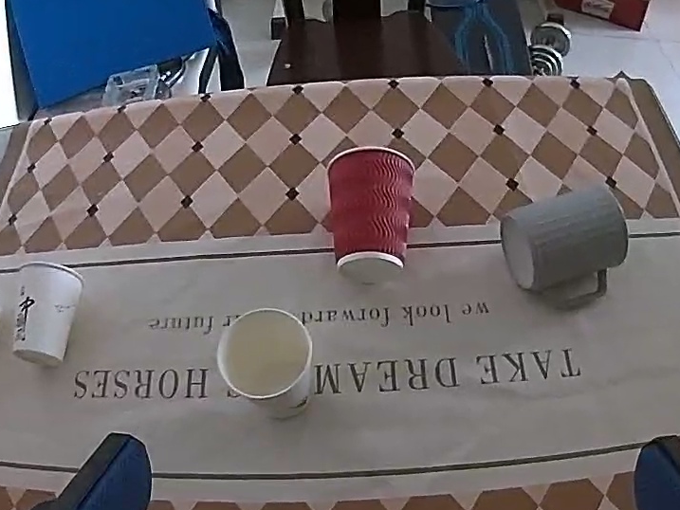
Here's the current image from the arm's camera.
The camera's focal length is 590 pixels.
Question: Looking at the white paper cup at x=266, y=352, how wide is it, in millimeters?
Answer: About 76 mm across.

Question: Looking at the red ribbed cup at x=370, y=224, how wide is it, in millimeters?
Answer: About 77 mm across.

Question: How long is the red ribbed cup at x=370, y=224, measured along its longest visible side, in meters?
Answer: I make the red ribbed cup at x=370, y=224 about 0.128 m.

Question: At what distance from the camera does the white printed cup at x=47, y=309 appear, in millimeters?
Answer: 492 mm, roughly.

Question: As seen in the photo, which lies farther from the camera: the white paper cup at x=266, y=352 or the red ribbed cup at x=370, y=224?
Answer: The red ribbed cup lies farther out.

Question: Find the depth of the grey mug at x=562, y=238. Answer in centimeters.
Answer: Looks like 50.8 cm.

